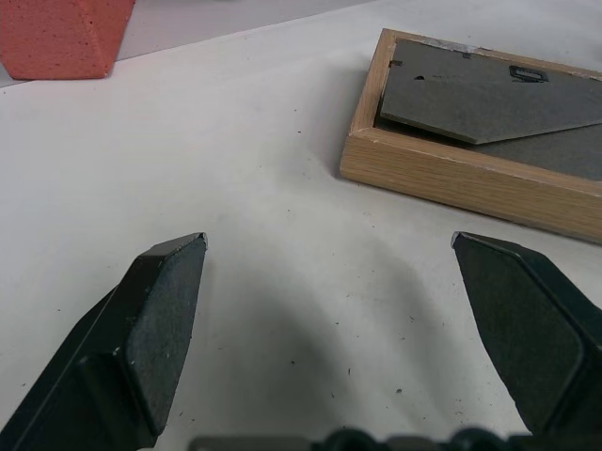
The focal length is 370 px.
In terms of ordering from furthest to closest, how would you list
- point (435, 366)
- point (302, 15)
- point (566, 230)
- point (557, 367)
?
point (302, 15)
point (566, 230)
point (435, 366)
point (557, 367)

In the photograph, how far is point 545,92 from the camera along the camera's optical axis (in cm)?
17.9

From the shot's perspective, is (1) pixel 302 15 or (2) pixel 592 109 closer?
(2) pixel 592 109

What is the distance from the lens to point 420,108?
15.4 centimetres

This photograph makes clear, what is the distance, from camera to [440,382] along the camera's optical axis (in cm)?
10.8

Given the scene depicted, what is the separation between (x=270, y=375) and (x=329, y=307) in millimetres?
29

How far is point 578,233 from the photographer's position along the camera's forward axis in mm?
142

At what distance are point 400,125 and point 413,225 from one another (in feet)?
0.139

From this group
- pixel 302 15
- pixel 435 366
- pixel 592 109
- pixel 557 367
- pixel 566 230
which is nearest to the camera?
pixel 557 367

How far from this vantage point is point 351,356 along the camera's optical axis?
0.364 feet

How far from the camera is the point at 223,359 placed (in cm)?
10.7

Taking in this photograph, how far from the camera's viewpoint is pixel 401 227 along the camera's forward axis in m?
0.146

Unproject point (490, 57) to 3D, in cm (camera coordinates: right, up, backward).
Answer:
(10.5, 9.5, -20.4)

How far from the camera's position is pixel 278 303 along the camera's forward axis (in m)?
0.120

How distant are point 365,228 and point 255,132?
75 millimetres

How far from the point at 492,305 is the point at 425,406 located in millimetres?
39

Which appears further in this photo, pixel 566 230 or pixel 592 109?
pixel 592 109

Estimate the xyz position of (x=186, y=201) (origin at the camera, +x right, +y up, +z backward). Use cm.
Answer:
(-4.5, 1.0, -14.6)

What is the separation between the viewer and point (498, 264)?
0.273 feet

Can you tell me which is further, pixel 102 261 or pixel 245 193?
pixel 245 193

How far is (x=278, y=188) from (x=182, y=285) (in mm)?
79

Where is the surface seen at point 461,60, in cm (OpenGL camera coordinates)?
(8.6, 9.0, -19.8)

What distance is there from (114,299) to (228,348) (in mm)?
49
